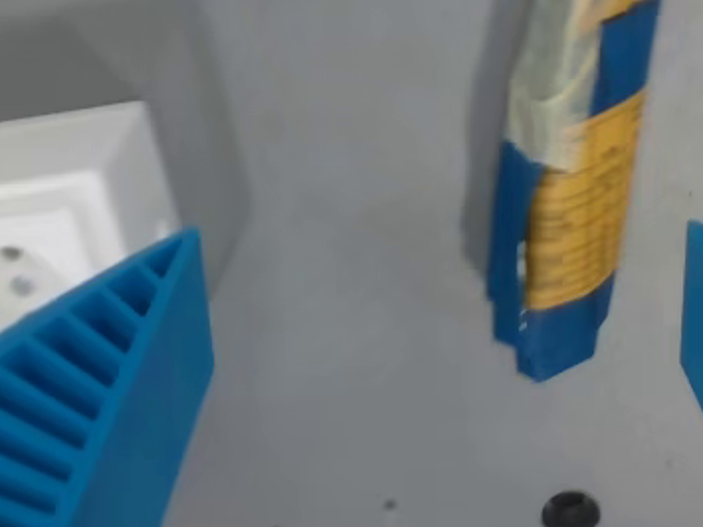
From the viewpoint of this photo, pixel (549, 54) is 27.2 cm away.
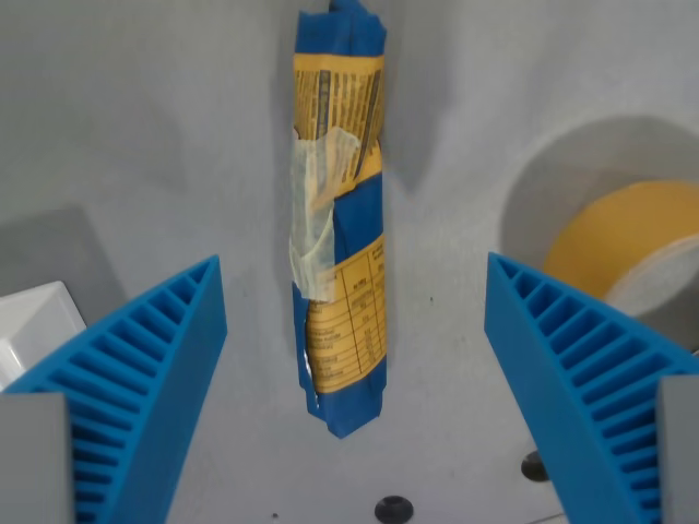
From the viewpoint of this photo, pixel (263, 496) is 30.8 cm away.
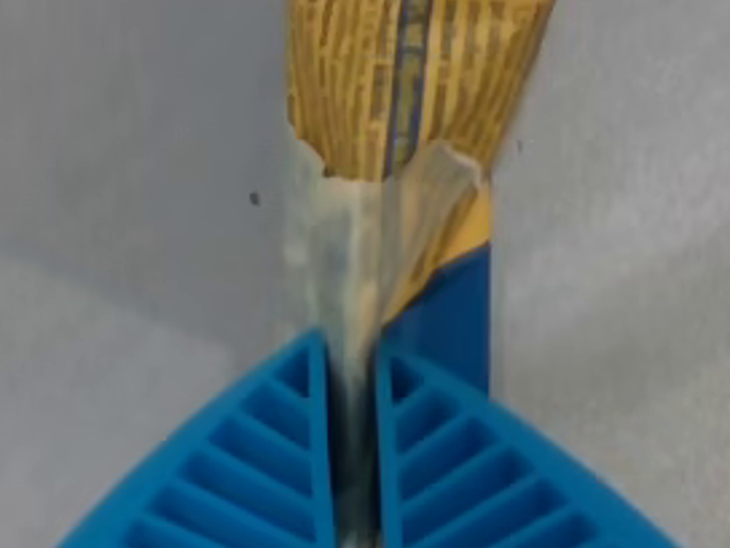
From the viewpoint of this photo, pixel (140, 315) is 22.4 cm away.
